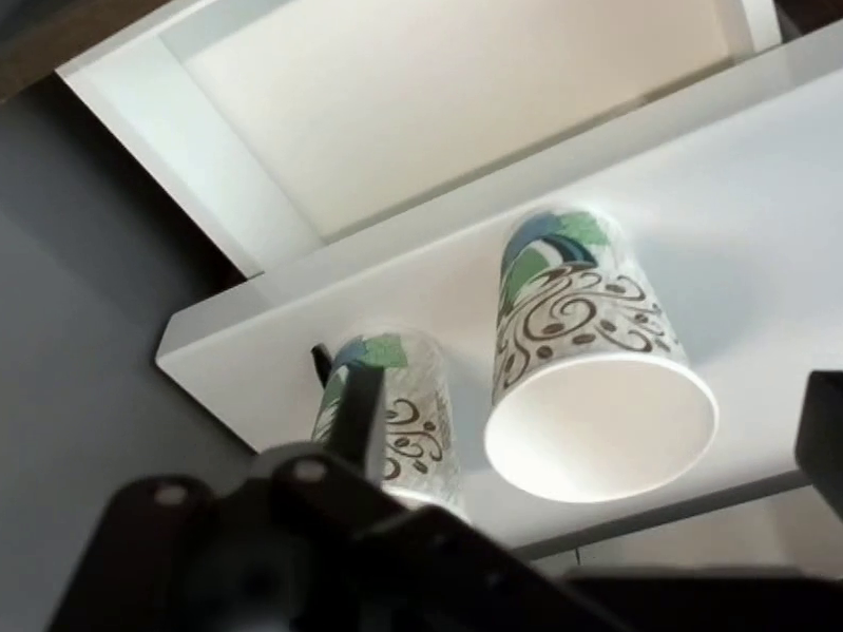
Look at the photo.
If the robot picked up the cup, which horizontal direction would it need to carry it to reach the drawer at (x=382, y=60)? Left
Judging by the image, which way, down or up, should the drawer at (x=382, y=60) go to reach the cup? Down
Is the cup too wide to go between the gripper's fingers at their full opening of 1 inch? (Y/N) Y
